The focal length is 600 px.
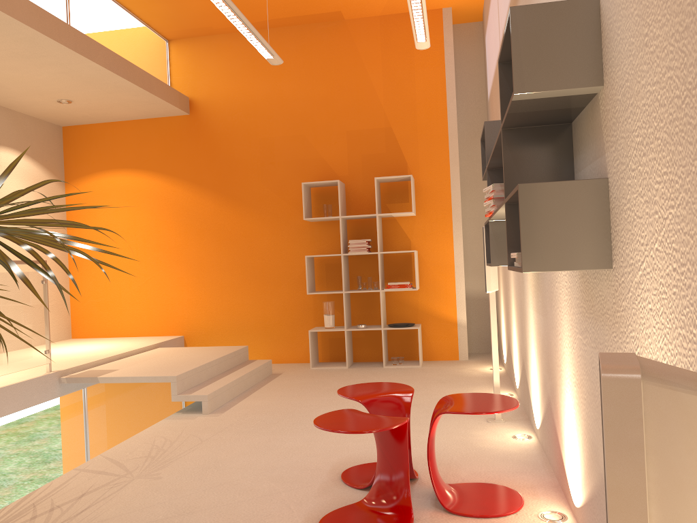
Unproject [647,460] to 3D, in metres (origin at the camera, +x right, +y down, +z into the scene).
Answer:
(0.24, 0.16, 0.48)

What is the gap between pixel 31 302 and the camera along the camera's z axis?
15.2ft

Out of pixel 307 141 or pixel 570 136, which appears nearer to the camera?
pixel 570 136

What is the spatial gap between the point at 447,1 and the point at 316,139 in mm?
2032

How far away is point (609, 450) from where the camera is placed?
1.59 feet

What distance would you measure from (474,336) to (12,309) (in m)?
4.76

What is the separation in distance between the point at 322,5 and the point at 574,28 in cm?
513

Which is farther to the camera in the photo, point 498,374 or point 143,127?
point 143,127

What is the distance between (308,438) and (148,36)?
197 inches

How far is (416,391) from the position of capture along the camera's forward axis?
5101 mm

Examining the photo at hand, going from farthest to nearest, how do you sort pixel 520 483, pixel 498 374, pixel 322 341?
pixel 322 341
pixel 498 374
pixel 520 483

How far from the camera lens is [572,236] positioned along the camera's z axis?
5.77 feet

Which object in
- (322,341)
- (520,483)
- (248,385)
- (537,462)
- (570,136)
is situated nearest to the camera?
(570,136)

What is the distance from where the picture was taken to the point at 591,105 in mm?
1898

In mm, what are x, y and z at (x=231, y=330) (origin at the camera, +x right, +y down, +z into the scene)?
(-1367, 805, 7030)

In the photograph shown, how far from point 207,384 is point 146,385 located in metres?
1.57

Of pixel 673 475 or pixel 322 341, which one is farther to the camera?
pixel 322 341

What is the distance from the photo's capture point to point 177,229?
7141 millimetres

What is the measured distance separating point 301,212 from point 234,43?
2.13 metres

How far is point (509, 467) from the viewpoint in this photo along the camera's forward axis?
10.4 feet

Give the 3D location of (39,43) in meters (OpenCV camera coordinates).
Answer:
(-2.42, -1.71, 4.74)

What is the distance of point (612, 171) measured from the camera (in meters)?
1.70

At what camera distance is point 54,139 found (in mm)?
7233
